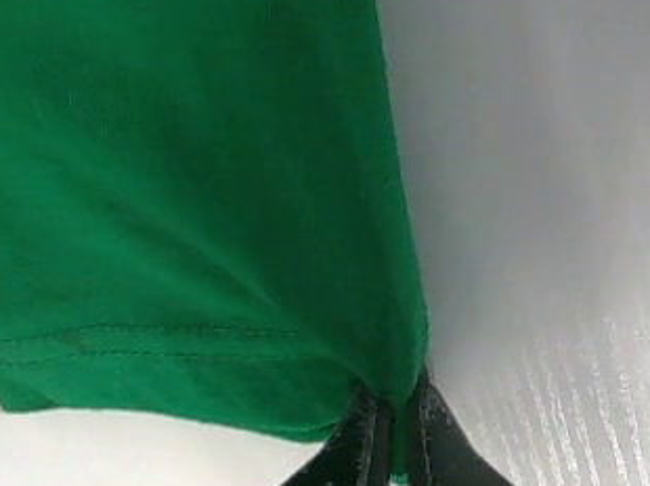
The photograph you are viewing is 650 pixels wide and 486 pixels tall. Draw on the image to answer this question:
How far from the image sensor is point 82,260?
17.5 centimetres

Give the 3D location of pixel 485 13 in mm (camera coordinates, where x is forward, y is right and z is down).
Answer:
(120, 23, -33)

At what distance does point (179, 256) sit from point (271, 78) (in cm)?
4.5

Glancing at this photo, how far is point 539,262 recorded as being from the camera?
0.14m

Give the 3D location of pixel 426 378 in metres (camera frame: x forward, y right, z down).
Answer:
(0.146, 0.018, 0.024)

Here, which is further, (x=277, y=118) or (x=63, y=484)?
(x=63, y=484)

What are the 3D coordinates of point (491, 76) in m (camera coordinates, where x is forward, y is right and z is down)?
(0.124, 0.025, -0.025)

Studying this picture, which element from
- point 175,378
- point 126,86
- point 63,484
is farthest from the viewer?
point 63,484

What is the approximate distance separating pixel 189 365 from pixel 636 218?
9.7 centimetres

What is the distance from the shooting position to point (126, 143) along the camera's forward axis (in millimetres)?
151

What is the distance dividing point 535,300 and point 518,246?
1.1 cm

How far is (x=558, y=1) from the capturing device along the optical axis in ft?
0.38

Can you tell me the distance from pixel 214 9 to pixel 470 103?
4.2cm

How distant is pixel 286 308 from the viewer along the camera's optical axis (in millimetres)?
152

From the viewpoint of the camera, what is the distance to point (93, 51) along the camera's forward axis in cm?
14.6

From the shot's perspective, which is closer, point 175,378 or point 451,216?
point 451,216

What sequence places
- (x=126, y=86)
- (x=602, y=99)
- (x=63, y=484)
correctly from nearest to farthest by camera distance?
(x=602, y=99) → (x=126, y=86) → (x=63, y=484)

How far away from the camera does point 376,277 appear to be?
0.464ft

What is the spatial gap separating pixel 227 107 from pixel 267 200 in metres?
0.02

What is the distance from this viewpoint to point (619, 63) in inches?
4.53

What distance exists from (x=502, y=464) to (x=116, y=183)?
9.3cm

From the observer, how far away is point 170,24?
0.447 ft

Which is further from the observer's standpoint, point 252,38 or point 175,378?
point 175,378
